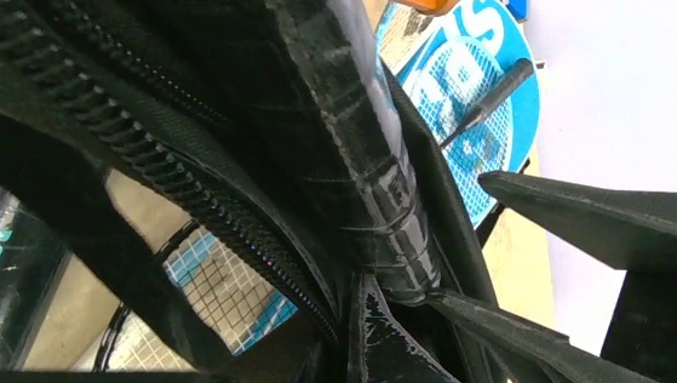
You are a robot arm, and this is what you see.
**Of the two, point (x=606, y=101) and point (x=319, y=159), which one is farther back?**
point (x=606, y=101)

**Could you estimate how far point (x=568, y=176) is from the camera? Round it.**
roughly 0.79 meters

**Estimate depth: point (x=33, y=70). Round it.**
roughly 0.07 meters

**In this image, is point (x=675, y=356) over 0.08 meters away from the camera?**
yes

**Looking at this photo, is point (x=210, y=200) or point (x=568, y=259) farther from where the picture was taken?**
point (x=568, y=259)

